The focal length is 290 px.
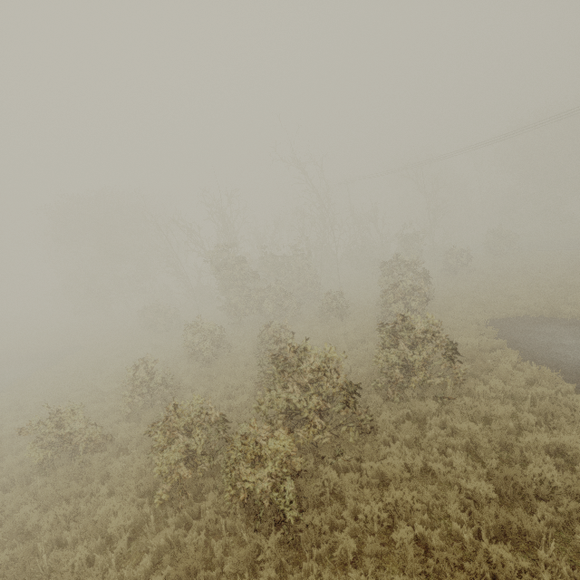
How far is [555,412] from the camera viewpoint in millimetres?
7555

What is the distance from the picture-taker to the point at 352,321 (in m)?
17.9

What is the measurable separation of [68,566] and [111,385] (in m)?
9.33

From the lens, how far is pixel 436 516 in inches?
233

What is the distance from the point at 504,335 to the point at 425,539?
1100cm

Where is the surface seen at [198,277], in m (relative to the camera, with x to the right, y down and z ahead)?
(-8.23, -1.11, 26.20)

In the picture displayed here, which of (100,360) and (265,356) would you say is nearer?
(265,356)

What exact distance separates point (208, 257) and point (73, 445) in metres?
11.6

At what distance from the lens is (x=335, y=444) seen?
309 inches

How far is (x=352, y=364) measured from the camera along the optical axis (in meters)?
12.7

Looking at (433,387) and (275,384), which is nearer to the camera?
(275,384)

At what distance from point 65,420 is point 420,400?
11.8 m

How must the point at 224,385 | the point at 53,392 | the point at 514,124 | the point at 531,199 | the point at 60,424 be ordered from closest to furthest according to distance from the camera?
the point at 60,424 < the point at 224,385 < the point at 53,392 < the point at 531,199 < the point at 514,124

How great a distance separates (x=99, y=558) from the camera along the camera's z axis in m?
6.04

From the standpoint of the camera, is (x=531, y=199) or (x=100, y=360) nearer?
(x=100, y=360)

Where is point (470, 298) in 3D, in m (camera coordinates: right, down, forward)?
(11.08, 0.53, 17.77)

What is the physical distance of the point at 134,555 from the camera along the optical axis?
6.25 metres

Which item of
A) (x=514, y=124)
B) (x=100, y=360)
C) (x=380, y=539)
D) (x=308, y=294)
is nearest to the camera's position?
(x=380, y=539)

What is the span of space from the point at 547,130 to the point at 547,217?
424 inches

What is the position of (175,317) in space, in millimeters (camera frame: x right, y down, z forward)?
(-9852, 2375, 24922)
